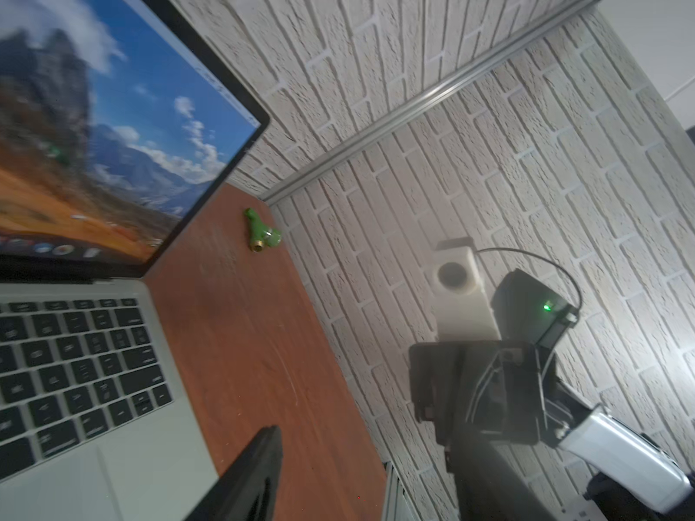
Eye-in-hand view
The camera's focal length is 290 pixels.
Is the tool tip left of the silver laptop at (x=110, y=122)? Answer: No.
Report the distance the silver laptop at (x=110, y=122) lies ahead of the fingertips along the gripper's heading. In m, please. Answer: 0.150 m.
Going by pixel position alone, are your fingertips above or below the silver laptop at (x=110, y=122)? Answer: Below.
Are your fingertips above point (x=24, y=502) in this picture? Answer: Yes.
